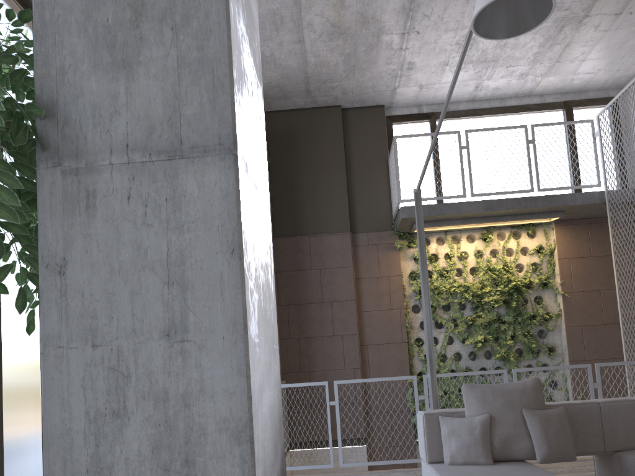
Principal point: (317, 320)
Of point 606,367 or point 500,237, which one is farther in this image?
point 500,237

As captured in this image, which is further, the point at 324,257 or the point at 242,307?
the point at 324,257

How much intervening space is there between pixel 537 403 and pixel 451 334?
4.50 metres

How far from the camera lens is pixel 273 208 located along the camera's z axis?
8.20 metres

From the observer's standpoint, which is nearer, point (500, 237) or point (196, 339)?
point (196, 339)

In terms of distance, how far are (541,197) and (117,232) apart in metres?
7.24

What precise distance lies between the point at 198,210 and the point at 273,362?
481 millimetres

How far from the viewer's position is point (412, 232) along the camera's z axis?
26.2 feet

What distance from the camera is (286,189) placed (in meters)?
8.22

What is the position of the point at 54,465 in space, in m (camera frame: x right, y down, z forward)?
(-0.50, 0.28, 1.03)

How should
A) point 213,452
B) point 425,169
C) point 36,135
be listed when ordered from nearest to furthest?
point 213,452 → point 36,135 → point 425,169

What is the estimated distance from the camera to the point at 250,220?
46.1 inches

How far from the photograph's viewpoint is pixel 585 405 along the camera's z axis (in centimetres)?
384

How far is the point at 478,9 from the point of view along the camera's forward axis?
2.95m

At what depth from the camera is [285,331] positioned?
316 inches

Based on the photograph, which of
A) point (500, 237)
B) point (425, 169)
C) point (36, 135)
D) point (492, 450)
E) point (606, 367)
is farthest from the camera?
point (500, 237)

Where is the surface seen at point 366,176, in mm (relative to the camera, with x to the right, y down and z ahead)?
(744, -2186, 8310)

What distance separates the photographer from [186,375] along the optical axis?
1.03 metres

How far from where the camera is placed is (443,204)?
24.1 feet

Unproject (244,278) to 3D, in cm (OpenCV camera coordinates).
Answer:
(-14, -8, 105)

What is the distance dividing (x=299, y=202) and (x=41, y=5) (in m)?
7.18

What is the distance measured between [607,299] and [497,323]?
5.27ft

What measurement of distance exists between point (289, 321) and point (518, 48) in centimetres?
477
